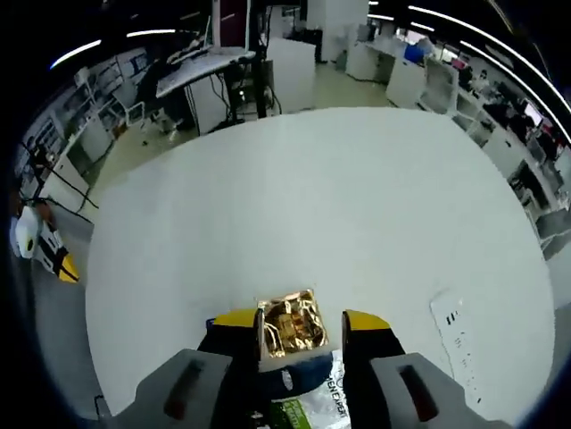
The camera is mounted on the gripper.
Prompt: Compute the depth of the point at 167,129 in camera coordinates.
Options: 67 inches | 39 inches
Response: 67 inches

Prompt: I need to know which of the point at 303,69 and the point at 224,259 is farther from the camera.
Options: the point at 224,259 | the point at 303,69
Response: the point at 303,69

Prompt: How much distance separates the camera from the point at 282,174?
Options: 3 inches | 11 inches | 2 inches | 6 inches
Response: 11 inches

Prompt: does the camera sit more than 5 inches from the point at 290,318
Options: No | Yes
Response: Yes

